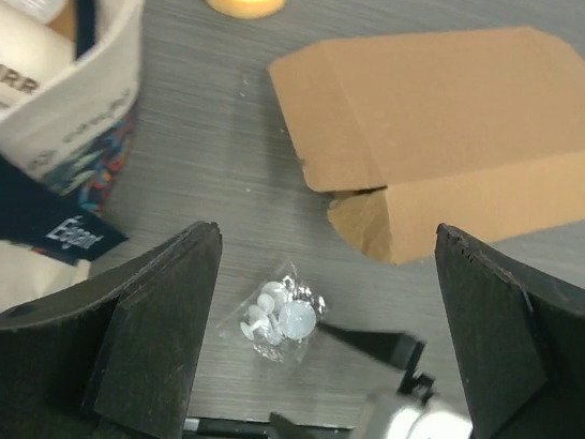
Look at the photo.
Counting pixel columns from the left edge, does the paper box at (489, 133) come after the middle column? Yes
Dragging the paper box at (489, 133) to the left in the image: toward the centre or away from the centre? Toward the centre
